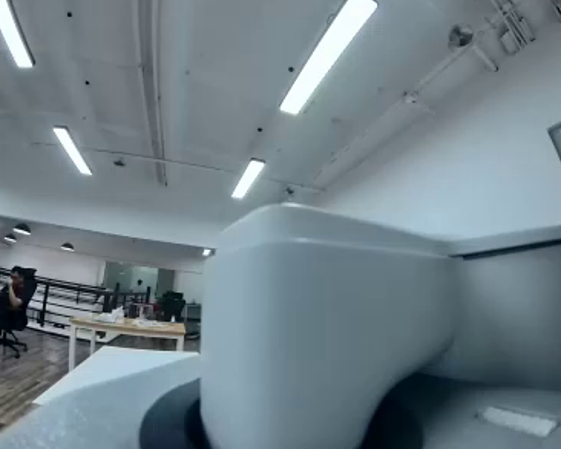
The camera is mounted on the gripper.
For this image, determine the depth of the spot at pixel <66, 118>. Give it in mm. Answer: 2579 millimetres, roughly.
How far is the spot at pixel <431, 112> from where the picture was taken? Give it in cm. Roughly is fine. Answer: The spot at pixel <431, 112> sits about 205 centimetres away.
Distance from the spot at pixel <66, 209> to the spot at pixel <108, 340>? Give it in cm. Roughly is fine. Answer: They're about 263 centimetres apart.
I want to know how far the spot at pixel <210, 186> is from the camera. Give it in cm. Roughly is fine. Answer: I'd estimate 451 centimetres.
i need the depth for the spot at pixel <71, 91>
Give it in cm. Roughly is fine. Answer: Its depth is about 217 centimetres.
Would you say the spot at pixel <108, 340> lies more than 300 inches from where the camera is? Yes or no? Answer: no
